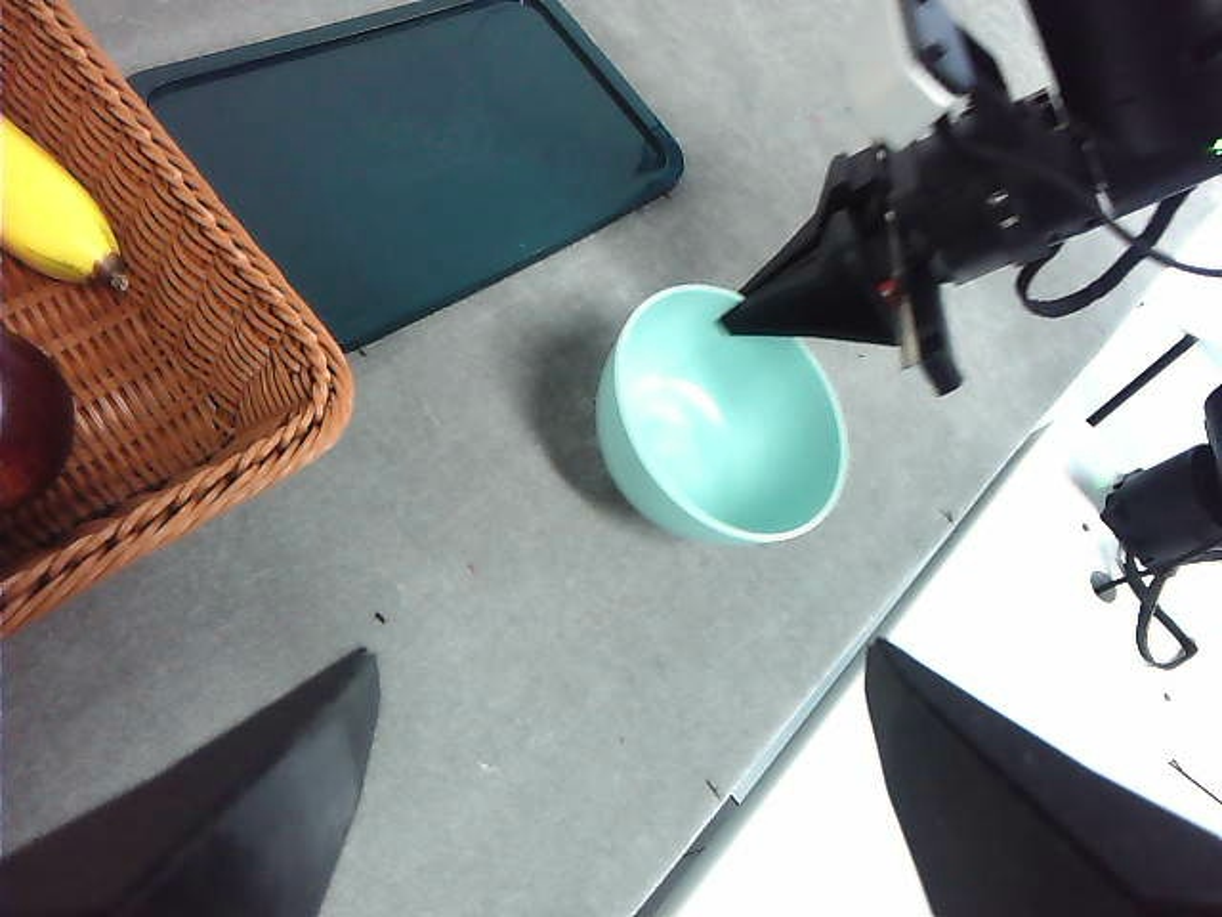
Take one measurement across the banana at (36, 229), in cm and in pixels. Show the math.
Actual size ≈ 3.5 cm
Edge pixels: (12, 254), (81, 185)
Size in the image = √((81 − 12)² + (254 − 185)²) = 98 px
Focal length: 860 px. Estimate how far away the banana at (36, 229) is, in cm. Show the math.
Distance from the camera = focal length × actual size ÷ size in the image = 860 × 3.5 ÷ 98 = 30.7 cm
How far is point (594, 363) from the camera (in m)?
0.445
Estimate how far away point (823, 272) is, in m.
0.370
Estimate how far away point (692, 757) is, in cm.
37.9
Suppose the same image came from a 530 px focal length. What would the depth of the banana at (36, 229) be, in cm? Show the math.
Distance from the camera = focal length × actual size ÷ size in the image = 530 × 3.5 ÷ 98 = 18.9 cm
